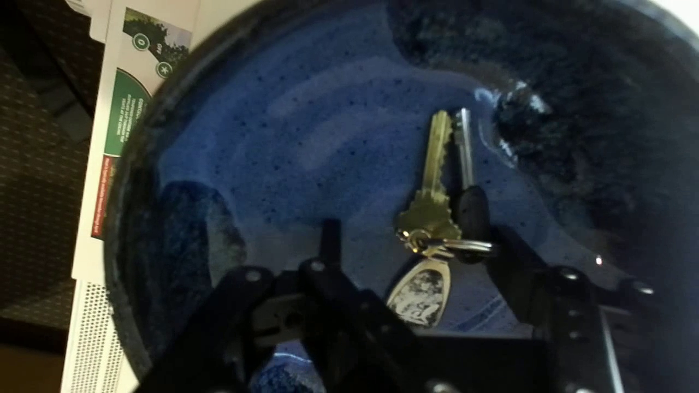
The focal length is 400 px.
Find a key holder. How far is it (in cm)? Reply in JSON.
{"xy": [420, 295], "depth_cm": 17.4}
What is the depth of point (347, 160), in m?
0.150
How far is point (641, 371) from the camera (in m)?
0.116
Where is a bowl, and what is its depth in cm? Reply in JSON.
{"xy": [327, 109], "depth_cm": 13.6}
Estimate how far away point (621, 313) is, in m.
0.115
